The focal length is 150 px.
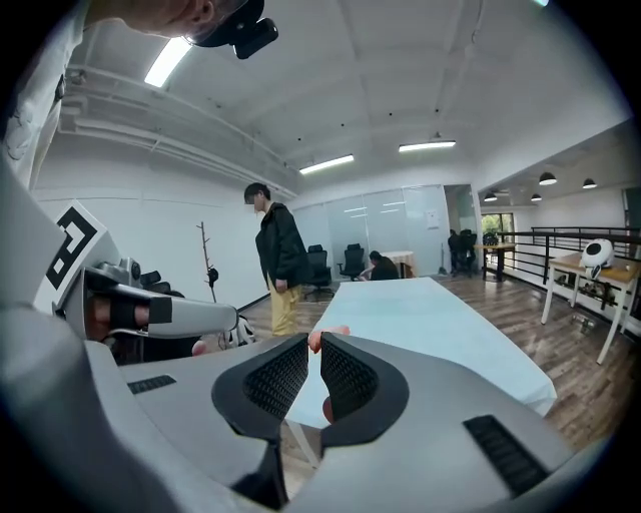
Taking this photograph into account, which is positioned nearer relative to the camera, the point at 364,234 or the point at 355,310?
the point at 355,310

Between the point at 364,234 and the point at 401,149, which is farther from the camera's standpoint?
the point at 364,234

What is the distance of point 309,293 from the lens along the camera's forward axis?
3319 mm

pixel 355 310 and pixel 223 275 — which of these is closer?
pixel 355 310

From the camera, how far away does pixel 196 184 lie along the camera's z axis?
1984 mm

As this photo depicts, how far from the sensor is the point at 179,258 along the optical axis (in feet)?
5.79

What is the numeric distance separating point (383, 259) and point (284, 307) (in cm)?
166.8

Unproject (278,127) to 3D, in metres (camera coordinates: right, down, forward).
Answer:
(-0.816, -2.580, 2.448)

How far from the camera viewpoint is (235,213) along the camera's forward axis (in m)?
2.76

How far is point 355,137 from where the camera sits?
284.5cm

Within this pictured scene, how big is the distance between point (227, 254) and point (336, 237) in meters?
2.62

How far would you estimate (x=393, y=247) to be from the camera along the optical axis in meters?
3.57

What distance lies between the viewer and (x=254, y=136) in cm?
249.2

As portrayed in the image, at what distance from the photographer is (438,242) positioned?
3.19 metres

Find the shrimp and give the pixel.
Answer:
(315, 341)

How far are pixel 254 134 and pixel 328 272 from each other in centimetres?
327.6

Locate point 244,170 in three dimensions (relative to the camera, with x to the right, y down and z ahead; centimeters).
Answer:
(-132.7, -151.9, 232.3)

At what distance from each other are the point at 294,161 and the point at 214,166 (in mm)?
2211
